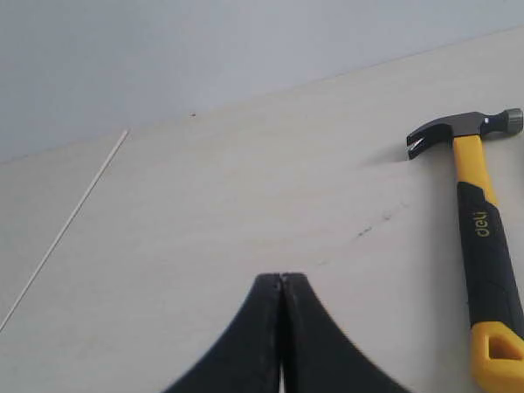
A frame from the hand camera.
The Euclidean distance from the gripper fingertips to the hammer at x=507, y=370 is 18 centimetres.
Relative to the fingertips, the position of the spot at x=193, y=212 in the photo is higher.
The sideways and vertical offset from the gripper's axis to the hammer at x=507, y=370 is 12 centimetres right and 10 centimetres down.
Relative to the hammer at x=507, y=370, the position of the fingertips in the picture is higher.
